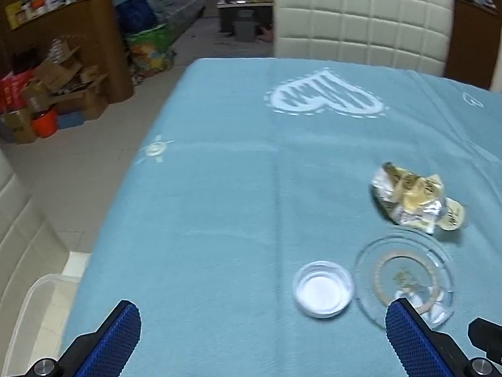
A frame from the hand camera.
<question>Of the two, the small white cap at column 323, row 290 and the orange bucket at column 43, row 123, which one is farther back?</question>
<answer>The more distant is the orange bucket.</answer>
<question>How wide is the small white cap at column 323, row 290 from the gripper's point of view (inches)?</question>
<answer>About 1.7 in.</answer>
